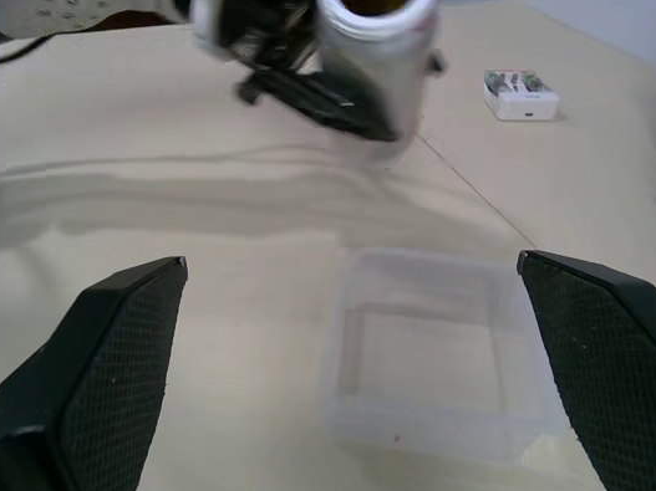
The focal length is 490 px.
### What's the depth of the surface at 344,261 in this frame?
363 millimetres.

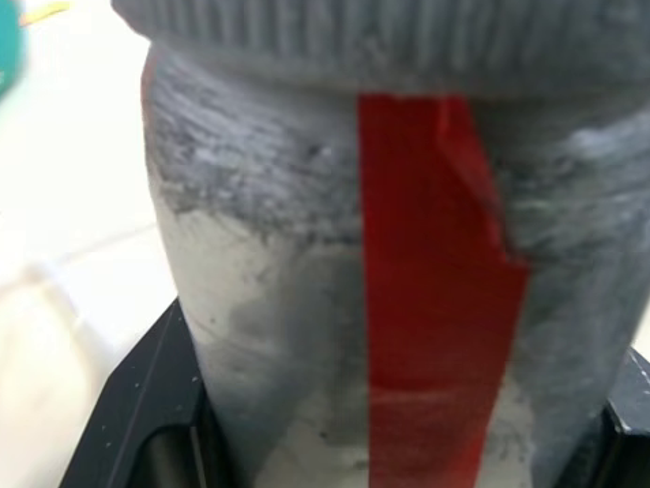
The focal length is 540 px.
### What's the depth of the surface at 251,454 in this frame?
63 millimetres.

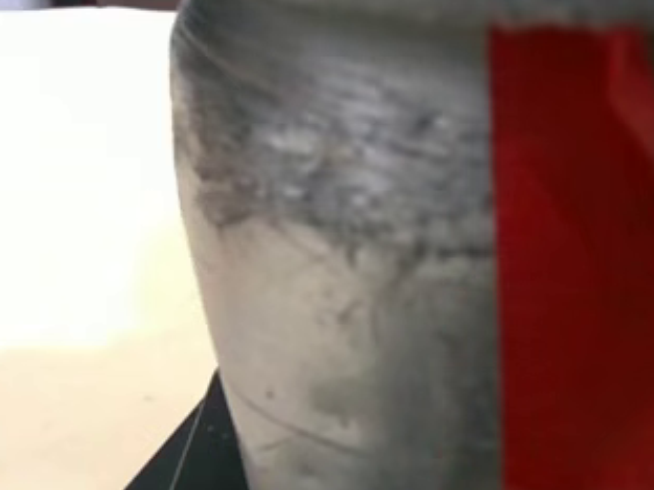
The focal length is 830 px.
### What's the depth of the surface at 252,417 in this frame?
56 millimetres.

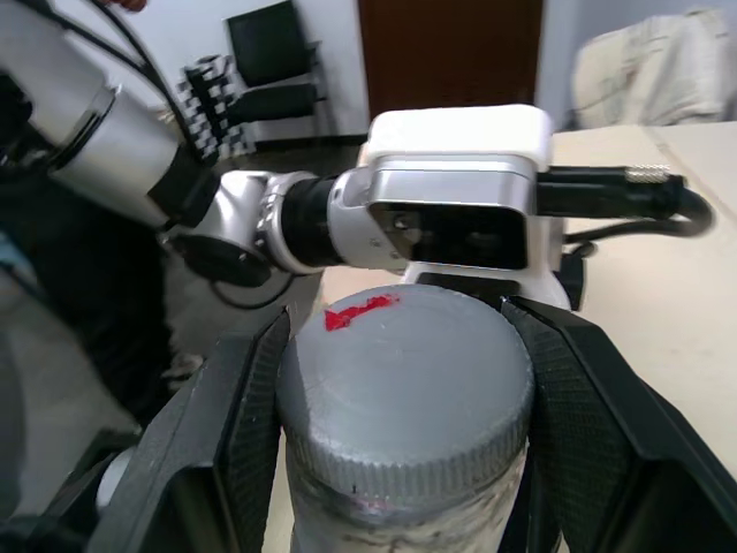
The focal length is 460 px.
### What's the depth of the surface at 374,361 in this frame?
82 millimetres.

